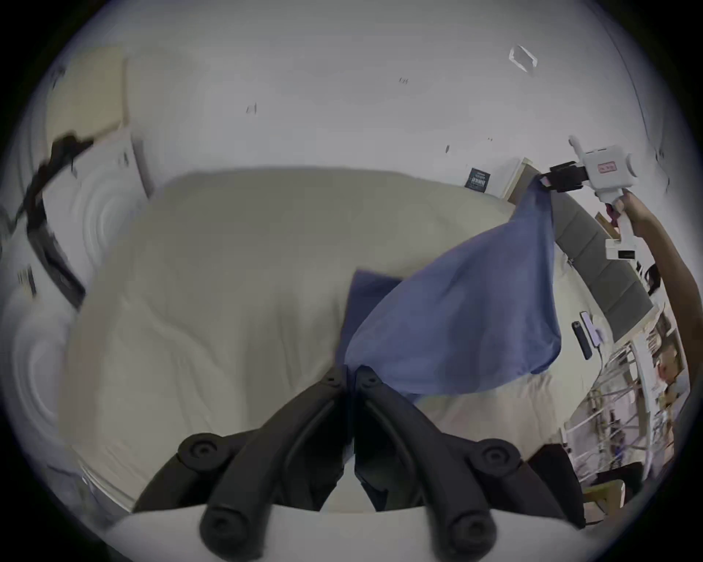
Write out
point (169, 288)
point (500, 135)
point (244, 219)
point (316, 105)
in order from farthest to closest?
point (500, 135)
point (316, 105)
point (244, 219)
point (169, 288)

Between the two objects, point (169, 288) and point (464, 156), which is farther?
point (464, 156)

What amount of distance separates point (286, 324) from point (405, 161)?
100.2cm

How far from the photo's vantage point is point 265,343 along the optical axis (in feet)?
1.017

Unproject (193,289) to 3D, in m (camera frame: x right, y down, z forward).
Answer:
(-0.321, 0.015, 0.343)

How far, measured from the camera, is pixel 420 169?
3.231ft

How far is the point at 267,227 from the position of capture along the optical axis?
1.633 feet

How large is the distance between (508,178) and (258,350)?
5.441 feet

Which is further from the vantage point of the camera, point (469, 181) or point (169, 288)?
point (469, 181)

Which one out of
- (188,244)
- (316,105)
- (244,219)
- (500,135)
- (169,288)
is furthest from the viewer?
(500,135)

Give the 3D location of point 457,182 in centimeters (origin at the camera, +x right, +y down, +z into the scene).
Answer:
(64.5, -60.5, 106.7)

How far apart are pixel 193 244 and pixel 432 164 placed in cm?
114.2

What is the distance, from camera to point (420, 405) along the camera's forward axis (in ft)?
0.928

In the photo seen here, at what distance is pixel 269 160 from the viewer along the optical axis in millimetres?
827

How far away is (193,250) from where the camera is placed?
16.10 inches

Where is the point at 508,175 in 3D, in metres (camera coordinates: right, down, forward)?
(1.064, -0.728, 1.030)

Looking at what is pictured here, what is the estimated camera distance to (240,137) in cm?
70.5

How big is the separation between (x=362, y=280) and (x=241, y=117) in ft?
2.961

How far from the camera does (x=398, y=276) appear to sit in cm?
44.7

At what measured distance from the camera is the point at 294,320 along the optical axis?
0.346m

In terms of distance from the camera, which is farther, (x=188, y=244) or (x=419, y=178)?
(x=419, y=178)

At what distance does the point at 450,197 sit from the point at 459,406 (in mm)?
888

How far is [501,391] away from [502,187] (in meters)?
1.403
